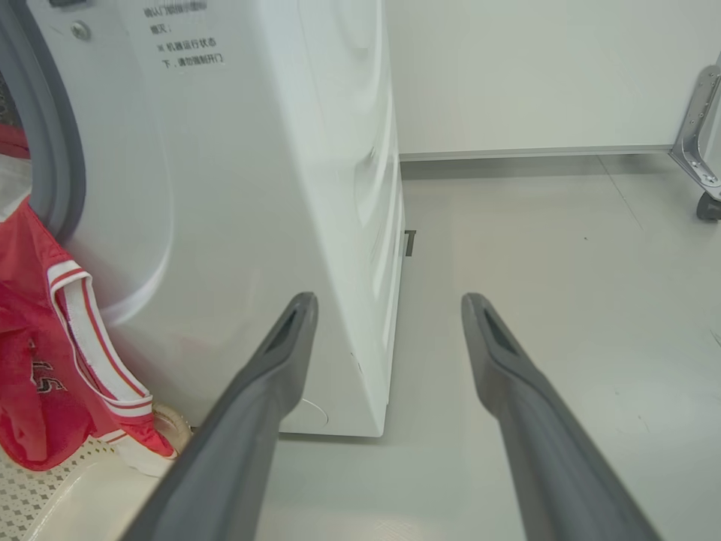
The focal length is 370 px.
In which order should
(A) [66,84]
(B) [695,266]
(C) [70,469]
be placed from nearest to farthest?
(A) [66,84] → (C) [70,469] → (B) [695,266]

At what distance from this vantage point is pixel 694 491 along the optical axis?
33.9 cm

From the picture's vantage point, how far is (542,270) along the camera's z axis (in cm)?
62.2

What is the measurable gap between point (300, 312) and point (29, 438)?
427 mm

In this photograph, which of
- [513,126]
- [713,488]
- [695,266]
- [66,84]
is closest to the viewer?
[66,84]

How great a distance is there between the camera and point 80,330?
0.972ft

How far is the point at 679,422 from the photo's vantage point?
0.395 meters

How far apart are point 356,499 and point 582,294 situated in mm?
457

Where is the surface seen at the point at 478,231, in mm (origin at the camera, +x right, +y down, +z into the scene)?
(237, -80, 736)

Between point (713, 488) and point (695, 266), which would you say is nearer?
point (713, 488)

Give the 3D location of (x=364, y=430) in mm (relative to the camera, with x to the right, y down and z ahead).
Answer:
(4, 184, 410)

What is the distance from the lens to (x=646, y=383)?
440mm

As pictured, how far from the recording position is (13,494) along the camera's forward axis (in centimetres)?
39.4

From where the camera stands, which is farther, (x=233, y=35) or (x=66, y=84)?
(x=66, y=84)

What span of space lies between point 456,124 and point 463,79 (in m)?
0.084

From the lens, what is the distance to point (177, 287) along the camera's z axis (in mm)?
276

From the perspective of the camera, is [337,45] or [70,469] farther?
[70,469]

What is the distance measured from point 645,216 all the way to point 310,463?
0.749 m

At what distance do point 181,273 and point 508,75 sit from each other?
2.301 ft

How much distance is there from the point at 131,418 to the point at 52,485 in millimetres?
243

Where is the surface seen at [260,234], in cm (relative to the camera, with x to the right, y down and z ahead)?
(-6.4, -2.3, 23.6)

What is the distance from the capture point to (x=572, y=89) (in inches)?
27.50

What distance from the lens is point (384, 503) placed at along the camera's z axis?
38.4 centimetres
